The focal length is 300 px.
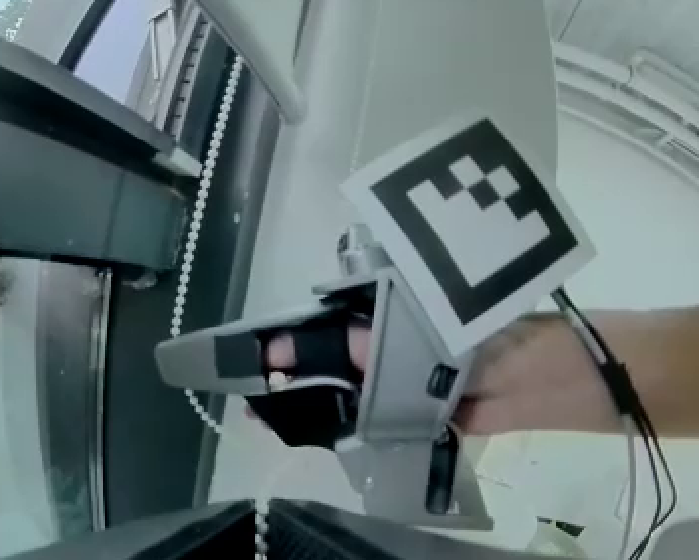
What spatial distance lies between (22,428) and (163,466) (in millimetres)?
294

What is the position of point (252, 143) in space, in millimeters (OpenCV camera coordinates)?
(-70, -110, 226)

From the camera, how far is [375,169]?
120mm

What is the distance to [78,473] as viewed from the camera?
0.217m

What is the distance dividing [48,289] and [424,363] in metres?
0.391

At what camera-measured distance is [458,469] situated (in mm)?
130

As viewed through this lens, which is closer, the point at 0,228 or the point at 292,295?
the point at 0,228

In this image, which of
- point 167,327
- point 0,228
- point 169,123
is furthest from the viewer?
point 167,327

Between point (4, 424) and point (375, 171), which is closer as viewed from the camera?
point (375, 171)

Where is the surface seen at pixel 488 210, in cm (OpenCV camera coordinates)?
(5.1, -2.6, 11.5)

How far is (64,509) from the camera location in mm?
214

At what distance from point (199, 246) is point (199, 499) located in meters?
0.242

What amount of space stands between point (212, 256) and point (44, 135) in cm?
14.1

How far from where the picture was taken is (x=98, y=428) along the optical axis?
215 millimetres

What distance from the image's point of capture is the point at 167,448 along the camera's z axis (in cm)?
20.9

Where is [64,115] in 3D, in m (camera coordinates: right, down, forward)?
(-0.133, -0.096, 0.105)

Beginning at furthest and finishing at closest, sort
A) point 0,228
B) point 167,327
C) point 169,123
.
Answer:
point 167,327 > point 169,123 > point 0,228

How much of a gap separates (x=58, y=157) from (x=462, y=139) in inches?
7.46

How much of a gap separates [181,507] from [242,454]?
0.291 feet

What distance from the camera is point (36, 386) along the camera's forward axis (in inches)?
9.23

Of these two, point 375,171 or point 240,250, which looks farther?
point 240,250

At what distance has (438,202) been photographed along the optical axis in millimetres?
117

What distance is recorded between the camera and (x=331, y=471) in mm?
230
